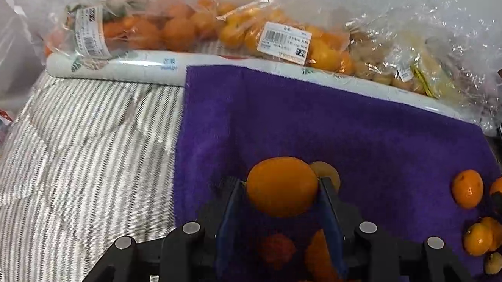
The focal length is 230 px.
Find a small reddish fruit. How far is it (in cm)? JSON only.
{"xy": [278, 250], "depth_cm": 11.7}
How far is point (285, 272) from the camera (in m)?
0.125
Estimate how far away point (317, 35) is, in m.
0.252
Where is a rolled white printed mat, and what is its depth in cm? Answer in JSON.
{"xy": [124, 66], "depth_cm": 18.2}
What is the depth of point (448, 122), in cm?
22.5
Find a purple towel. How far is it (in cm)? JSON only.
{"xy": [321, 119], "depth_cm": 19.9}
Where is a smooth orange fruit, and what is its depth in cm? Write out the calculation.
Position in the image: (282, 186)
Opposite edges: (246, 191), (317, 183)
Apparent size = √((317 - 246)² + (191 - 183)²) = 71 px
True size ≈ 3.5 cm
Distance from the camera = focal length × true size / apparent size = 230 × 3.5 / 71 = 11.3 cm
